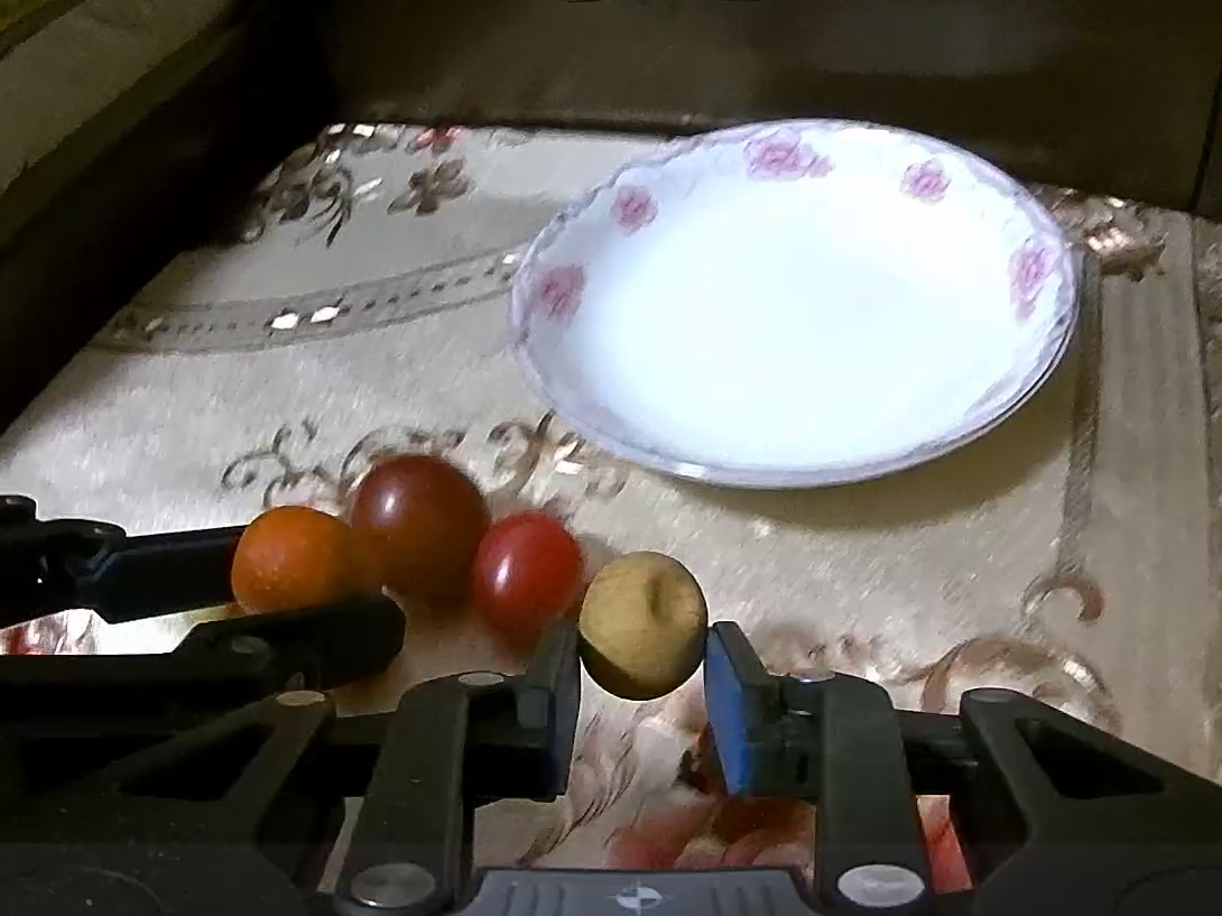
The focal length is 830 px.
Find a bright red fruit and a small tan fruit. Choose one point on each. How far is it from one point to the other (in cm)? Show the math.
Bright red fruit: at (528, 571), depth ≈ 21.0 cm
Small tan fruit: at (644, 622), depth ≈ 13.6 cm
Offset in the image plane ≈ 3.0 cm
Depth offset = 21.0 - 13.6 = 7.4 cm
Total distance = sqrt(offset in the image plane^2 + depth offset^2) = sqrt(3.0^2 + 7.4^2) = 8.0 cm
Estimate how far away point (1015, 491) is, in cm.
22.3
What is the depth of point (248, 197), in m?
0.428
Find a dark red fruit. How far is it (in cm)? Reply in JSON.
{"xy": [419, 525], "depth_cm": 21.6}
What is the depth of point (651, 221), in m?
0.313
